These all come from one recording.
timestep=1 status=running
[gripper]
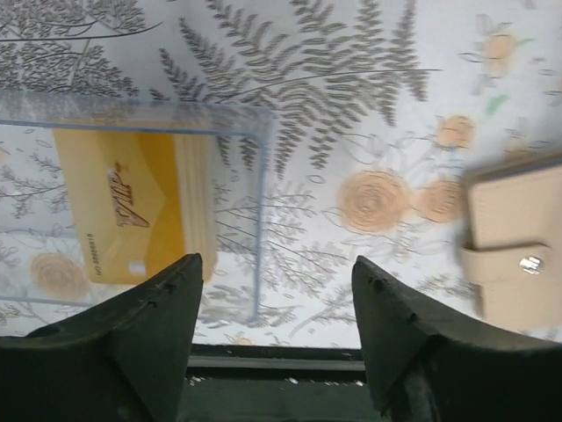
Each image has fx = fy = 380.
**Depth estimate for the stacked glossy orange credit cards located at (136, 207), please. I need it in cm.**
About 17.9 centimetres.

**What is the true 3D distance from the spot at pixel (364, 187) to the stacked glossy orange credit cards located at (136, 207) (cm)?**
About 12.3 centimetres.

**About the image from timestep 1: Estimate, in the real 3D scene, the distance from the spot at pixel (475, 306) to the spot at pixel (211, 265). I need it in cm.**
About 17.4 centimetres.

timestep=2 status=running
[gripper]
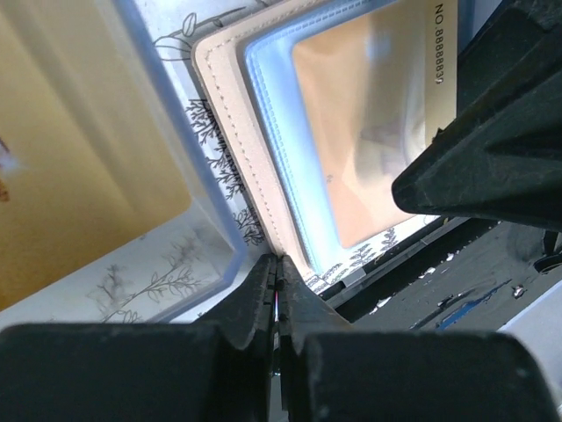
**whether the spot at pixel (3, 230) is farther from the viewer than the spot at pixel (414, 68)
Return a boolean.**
False

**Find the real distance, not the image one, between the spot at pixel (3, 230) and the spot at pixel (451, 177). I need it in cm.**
About 10.6 centimetres.

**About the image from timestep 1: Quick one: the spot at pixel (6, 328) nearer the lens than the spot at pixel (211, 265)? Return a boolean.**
False

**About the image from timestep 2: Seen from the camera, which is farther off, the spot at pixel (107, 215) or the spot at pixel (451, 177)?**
The spot at pixel (451, 177).

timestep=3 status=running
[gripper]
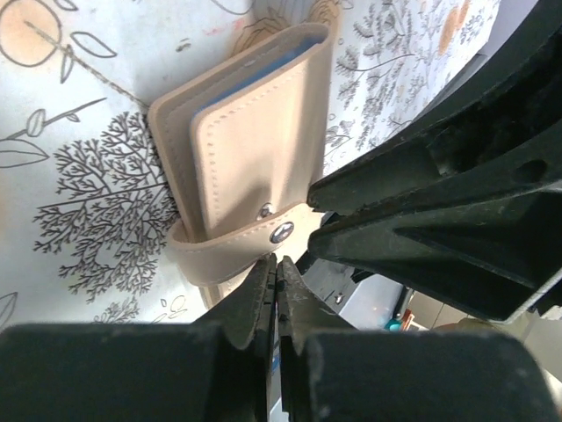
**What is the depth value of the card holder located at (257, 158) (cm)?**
About 12.5 centimetres.

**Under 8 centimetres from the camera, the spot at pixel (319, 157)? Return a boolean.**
False

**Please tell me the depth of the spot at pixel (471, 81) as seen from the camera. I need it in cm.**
About 14.2 centimetres.

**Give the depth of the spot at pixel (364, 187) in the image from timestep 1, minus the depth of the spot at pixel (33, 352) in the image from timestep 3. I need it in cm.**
18.4 centimetres.

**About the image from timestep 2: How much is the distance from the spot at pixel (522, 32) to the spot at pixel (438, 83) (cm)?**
About 2.7 centimetres.

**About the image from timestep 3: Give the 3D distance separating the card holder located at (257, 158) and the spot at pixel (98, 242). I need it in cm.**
About 5.4 centimetres.

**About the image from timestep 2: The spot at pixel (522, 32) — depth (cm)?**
About 11.7 centimetres.

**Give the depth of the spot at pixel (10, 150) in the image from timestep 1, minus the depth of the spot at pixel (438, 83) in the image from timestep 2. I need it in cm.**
8.8 centimetres.

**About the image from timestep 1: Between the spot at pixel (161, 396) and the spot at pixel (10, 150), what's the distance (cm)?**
About 19.4 centimetres.

